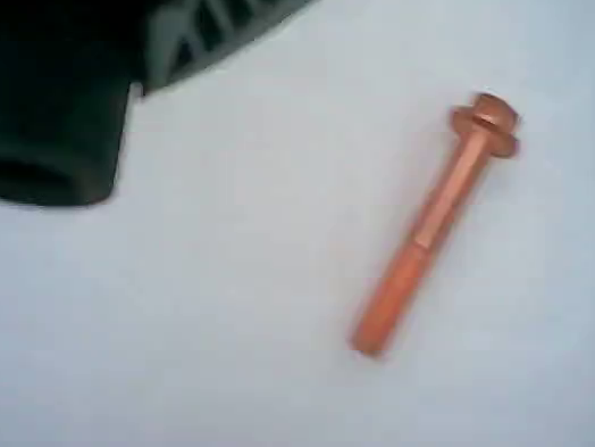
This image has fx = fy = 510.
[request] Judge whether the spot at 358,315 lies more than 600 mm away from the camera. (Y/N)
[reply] N
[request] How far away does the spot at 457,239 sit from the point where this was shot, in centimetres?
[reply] Roughly 26.5 cm
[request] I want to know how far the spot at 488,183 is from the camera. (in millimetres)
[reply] Roughly 262 mm
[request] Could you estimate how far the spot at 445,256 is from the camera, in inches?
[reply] Roughly 10.5 in
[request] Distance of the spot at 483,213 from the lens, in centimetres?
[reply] Roughly 26.3 cm
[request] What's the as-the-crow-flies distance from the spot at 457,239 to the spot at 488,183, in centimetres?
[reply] Roughly 3.2 cm
